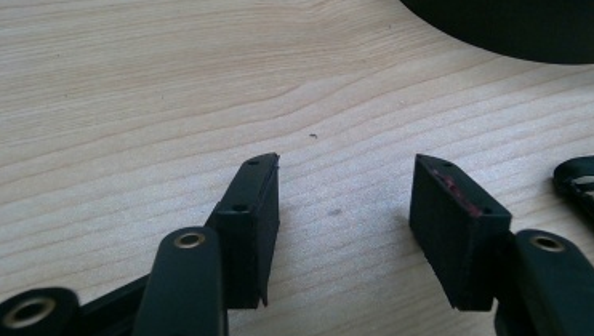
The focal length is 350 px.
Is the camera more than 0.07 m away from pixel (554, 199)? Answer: yes
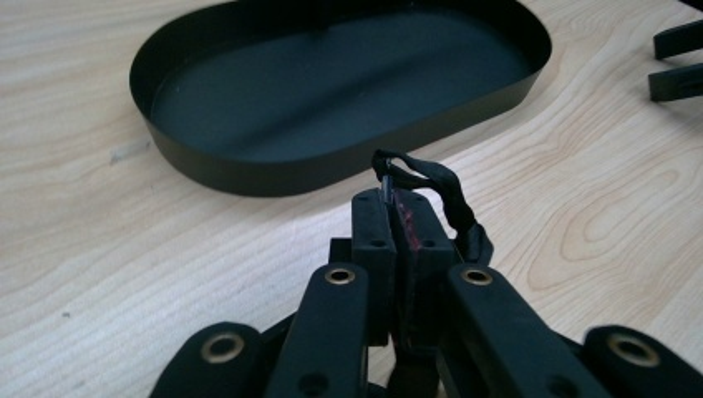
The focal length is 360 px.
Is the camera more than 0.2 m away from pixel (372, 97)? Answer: yes
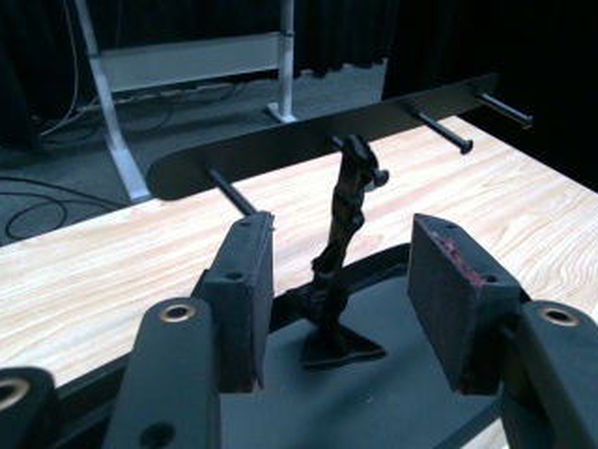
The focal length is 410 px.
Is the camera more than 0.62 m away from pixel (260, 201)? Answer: no
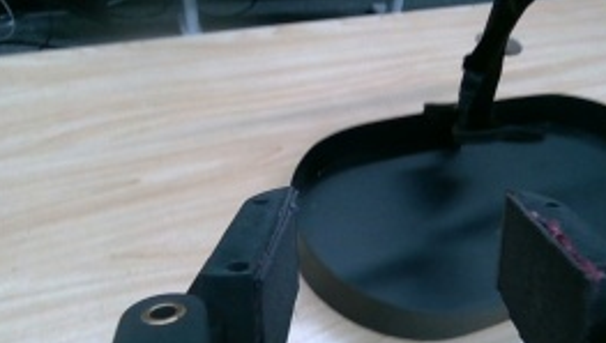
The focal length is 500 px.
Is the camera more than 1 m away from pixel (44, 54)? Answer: no
